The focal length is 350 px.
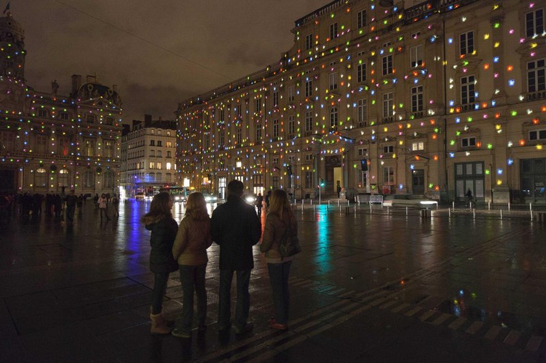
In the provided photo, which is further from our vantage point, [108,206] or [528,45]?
[108,206]

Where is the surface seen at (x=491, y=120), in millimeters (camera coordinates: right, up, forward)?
(20015, 5558, 31688)

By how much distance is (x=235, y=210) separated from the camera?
14.8 feet

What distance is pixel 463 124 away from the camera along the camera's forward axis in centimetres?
3350

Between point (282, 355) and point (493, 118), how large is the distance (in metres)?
34.8

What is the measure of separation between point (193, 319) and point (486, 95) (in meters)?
35.9

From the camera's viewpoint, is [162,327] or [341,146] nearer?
[162,327]

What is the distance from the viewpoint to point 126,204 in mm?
49312

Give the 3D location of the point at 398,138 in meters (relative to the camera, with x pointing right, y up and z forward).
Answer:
(13.61, 4.67, 37.62)

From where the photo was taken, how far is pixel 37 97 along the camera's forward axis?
60125 mm

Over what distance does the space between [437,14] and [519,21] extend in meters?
7.15

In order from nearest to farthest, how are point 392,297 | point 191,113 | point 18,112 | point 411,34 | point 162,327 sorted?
point 162,327 < point 392,297 < point 411,34 < point 18,112 < point 191,113

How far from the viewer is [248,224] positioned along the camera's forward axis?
450 cm

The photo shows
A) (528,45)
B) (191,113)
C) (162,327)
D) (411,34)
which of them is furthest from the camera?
(191,113)

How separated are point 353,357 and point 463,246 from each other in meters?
8.87

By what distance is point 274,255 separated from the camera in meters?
4.58

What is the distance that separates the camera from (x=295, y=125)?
49781mm

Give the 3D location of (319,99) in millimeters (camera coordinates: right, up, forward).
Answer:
(6210, 10969, 46000)

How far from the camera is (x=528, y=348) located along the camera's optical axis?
4.16 meters

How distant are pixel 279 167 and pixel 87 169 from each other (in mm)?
38802

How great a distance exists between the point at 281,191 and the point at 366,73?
3997 centimetres

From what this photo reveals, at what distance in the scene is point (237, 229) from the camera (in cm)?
445

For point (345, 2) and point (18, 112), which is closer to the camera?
point (345, 2)
